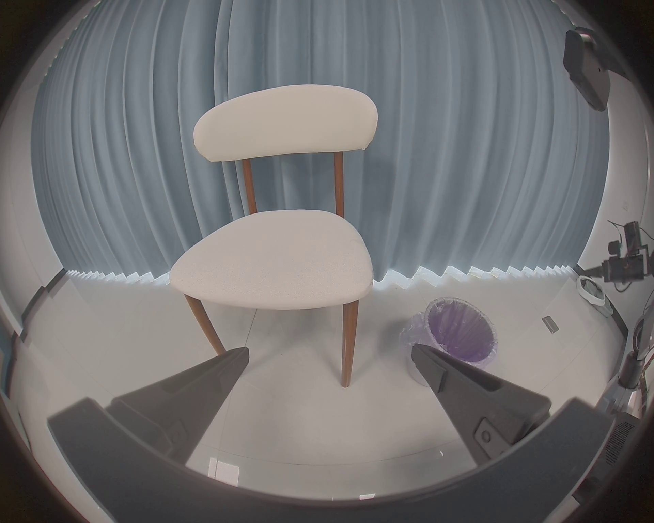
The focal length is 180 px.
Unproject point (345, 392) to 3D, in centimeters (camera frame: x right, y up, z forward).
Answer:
(5.7, -41.8, 48.4)

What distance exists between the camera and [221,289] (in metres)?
0.251

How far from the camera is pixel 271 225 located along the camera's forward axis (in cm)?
43.0

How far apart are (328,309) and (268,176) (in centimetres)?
60.1

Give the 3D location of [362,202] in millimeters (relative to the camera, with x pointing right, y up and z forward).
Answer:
(154, 258, 738)

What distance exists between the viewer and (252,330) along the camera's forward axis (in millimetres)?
670

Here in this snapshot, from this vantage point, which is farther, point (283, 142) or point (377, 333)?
point (377, 333)

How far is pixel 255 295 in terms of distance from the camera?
0.247 m

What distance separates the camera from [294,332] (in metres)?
0.670

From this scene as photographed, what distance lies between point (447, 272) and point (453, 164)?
0.635 m

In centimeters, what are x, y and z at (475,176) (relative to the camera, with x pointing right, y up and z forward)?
(63.1, 36.7, 56.8)

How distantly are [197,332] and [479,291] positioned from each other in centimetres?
145.9

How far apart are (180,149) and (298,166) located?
508 millimetres

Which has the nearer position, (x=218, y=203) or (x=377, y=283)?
(x=218, y=203)

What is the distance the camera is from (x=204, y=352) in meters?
0.559

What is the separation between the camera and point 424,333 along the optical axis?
389mm

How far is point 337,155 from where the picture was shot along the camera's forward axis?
1.571 ft

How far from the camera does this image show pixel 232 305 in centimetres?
24.7

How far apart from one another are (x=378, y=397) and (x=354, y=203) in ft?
2.382

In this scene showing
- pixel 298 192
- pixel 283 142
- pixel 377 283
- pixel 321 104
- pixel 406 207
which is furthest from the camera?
pixel 377 283

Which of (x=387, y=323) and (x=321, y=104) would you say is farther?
(x=387, y=323)

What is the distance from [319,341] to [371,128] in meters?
0.699

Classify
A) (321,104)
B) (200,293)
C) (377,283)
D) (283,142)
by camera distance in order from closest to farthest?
(200,293)
(321,104)
(283,142)
(377,283)
